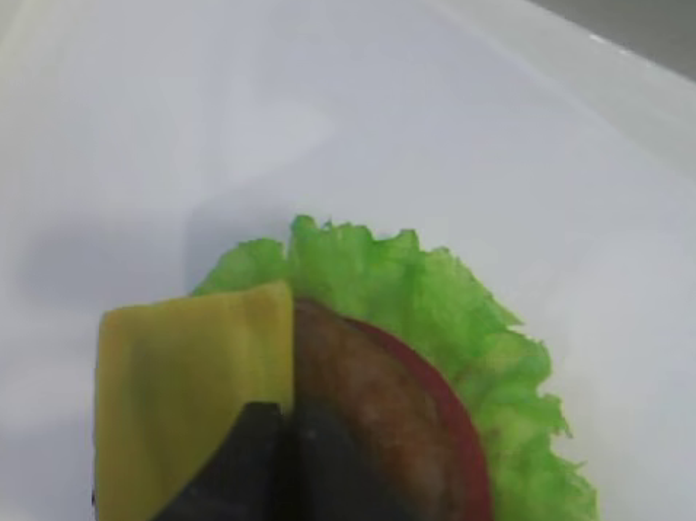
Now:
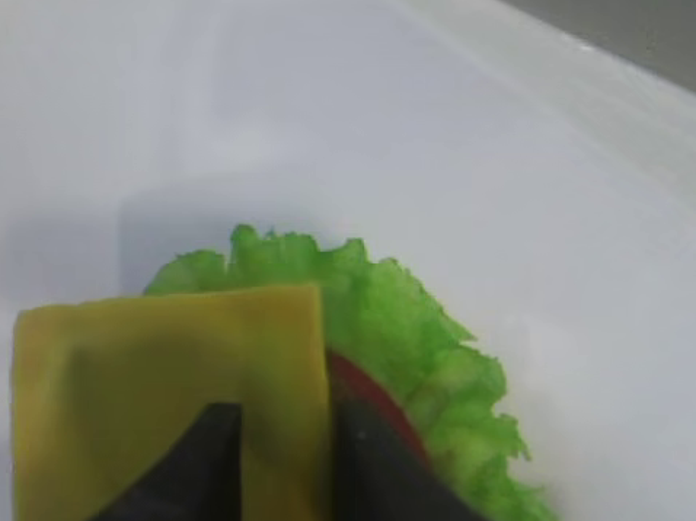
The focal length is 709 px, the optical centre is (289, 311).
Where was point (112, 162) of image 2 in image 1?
[176, 156]
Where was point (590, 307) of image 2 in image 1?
[631, 295]
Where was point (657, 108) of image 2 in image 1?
out of view
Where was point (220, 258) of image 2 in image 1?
[279, 246]
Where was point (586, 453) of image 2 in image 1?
[625, 432]
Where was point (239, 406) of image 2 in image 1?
moved
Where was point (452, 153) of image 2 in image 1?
[500, 148]
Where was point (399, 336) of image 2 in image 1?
[449, 321]
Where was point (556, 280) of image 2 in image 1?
[599, 269]
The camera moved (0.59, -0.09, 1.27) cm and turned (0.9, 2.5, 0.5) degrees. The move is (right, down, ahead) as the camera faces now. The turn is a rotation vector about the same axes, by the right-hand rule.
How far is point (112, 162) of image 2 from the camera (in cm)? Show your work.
Match in image 1: (176, 156)
Lens distortion: small
With the camera's turn undone = (176, 156) rotated by (-0.9, -2.5, -0.5) degrees = (143, 168)
Parallax in x = 143 - 112 = 31 px
Pixels from centre = 143 - 289 = -146 px
Depth = (focal length * move right - pixels from centre * move ahead) / parallax = (709 * 0.59 - (-146) * 1.27) / 31 = (418.31 - (-185.42)) / 31 = 603.73 / 31 = 19.5 cm
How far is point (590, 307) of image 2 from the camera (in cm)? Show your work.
Match in image 1: (631, 295)
Lens distortion: small
With the camera's turn undone = (631, 295) rotated by (-0.9, -2.5, -0.5) degrees = (593, 304)
Parallax in x = 593 - 590 = 3 px, too small to triangulate
Depth by eye ≈ 16.0 cm
